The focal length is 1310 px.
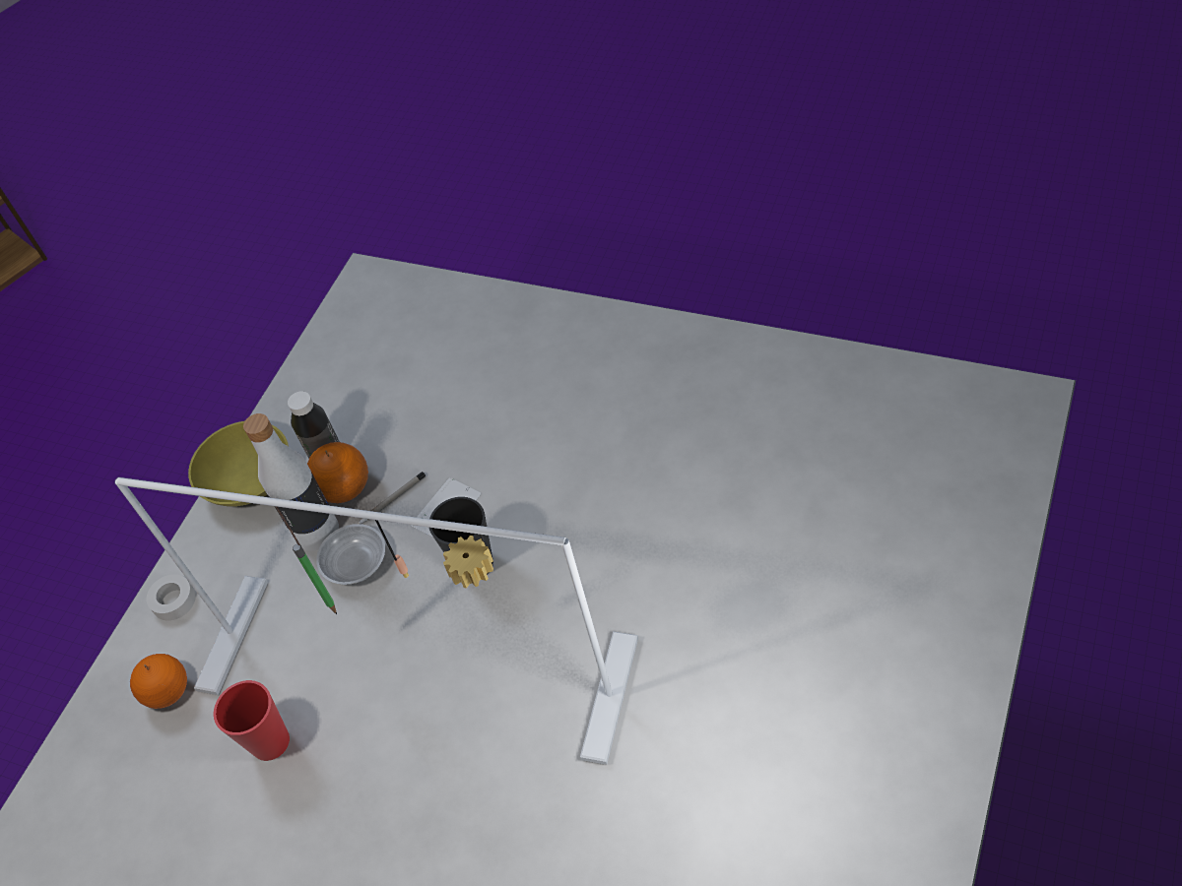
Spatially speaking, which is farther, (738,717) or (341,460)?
(341,460)

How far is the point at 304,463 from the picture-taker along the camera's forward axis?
1.595 metres

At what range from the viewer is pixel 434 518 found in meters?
1.574

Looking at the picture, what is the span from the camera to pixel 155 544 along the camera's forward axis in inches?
105.89

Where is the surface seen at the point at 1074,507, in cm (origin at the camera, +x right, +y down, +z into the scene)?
(90.1, 12.0, 243.6)

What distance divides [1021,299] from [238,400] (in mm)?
1710

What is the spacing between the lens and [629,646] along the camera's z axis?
1525 millimetres

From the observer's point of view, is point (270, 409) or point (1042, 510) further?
point (270, 409)

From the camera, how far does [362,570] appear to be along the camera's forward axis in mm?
1652

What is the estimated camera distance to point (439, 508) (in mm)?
1577

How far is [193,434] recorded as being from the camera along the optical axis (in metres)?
2.857

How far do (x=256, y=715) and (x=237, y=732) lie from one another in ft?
0.271

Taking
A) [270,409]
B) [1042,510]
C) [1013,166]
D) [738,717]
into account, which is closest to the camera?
[738,717]

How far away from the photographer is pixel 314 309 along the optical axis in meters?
3.038

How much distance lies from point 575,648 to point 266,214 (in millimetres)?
2063

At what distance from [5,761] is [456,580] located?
157.8 centimetres

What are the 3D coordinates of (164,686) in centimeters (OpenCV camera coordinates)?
(-50.3, 28.7, 153.8)
